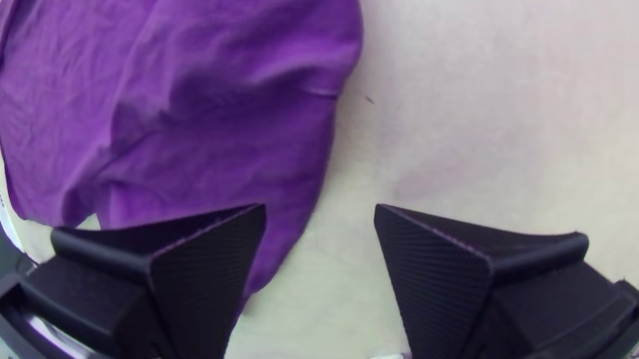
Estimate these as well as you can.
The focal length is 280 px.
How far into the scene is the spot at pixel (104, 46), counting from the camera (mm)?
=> That's 120 mm.
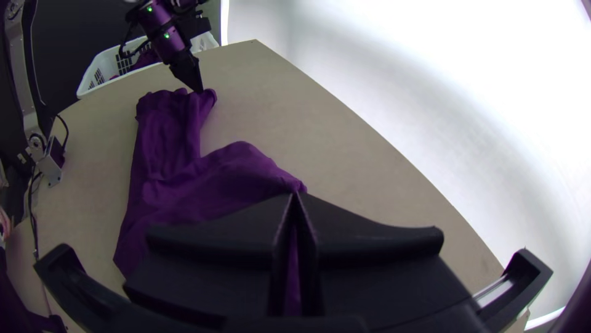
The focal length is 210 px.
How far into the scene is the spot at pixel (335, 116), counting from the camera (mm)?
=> That's 434 mm.
